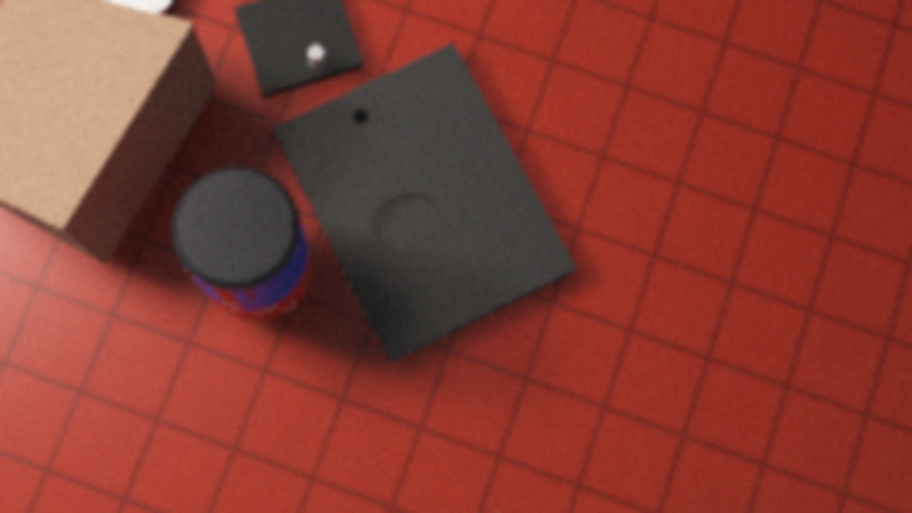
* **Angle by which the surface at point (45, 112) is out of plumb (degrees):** 60
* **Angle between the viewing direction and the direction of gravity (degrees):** 14
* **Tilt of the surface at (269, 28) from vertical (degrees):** 90
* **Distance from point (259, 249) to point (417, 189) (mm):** 149
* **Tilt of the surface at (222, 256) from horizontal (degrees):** 0
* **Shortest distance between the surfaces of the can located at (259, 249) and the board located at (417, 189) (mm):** 13
